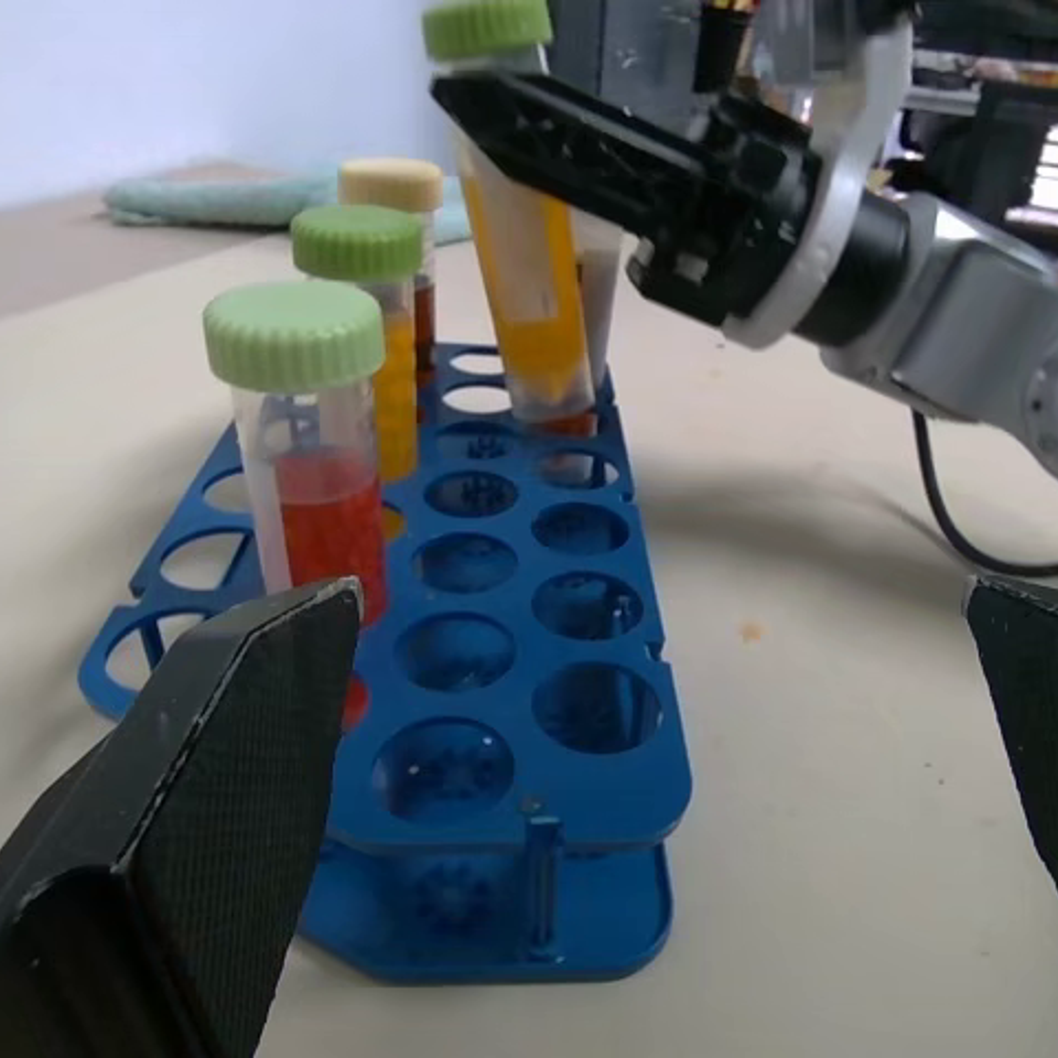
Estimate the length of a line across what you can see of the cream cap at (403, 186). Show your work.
Real size ≈ 3.2 cm
Edge pixels: (340, 186), (441, 186)
Size in pixels = 441 - 340 = 101 px
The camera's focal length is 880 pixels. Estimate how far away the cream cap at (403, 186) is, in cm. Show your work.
Distance = focal length × real size / size in pixels = 880 × 3.2 / 101 = 27.9 cm
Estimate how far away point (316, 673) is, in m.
0.087
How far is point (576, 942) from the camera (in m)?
0.181
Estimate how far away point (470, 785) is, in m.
0.182
